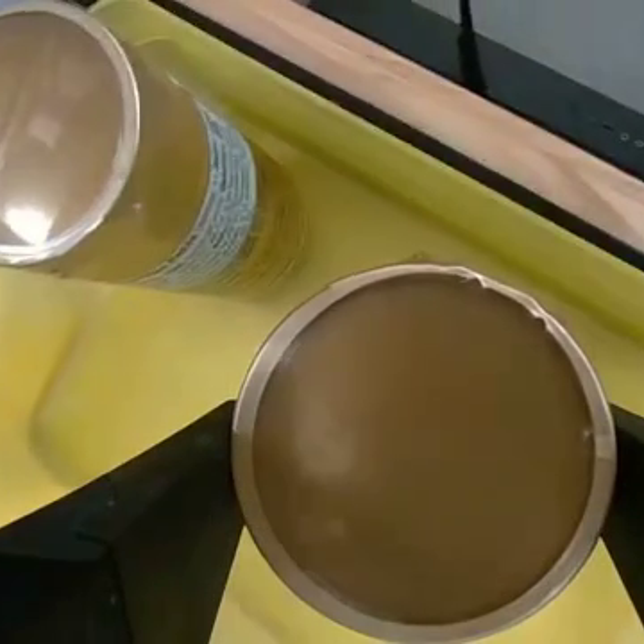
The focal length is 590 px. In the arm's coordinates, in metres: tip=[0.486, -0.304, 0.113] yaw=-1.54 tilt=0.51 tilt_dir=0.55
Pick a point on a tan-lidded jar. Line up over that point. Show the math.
Tan-lidded jar: at (423, 444)
Spot straight below the gripper: (423, 423)
Offset right in the picture ≈ 0.003 m
Offset up in the picture ≈ -0.001 m
Picture right, in the arm's axes = (cos(yaw), sin(yaw)) = (cos(-1.54), sin(-1.54)) = (0.031, -1.000)
Picture up, in the arm's axes = (-sin(yaw), cos(yaw)) = (1.000, 0.031)
Move = offset right × picture right + offset up × picture up = 0.003 × (0.031, -1.000) + (-0.001) × (1.000, 0.031) = (-0.001, -0.003) m
Target = tip + move = (0.486, -0.304) + (-0.001, -0.003) = (0.485, -0.307) m
Distance to move = √((-0.001)² + (-0.003)²) = 0.003 m
Lined up before the move (within 0.02 m)? 0.003 < 0.02, so yes
